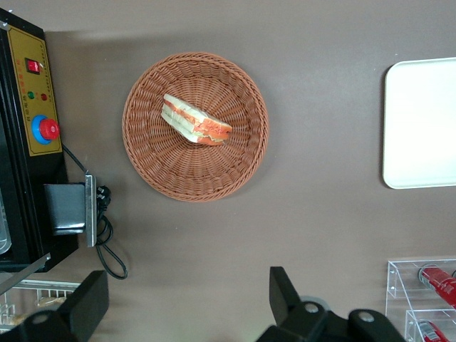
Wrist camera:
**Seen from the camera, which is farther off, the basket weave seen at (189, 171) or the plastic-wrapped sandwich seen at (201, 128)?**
The basket weave.

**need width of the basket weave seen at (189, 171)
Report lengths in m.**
0.291 m.

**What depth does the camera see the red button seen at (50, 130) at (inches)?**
21.4 in.

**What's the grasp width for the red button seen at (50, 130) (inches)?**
1.5 in.

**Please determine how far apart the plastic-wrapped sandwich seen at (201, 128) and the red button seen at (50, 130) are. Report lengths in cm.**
31.3 cm.

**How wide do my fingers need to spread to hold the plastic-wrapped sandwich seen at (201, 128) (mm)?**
54 mm.

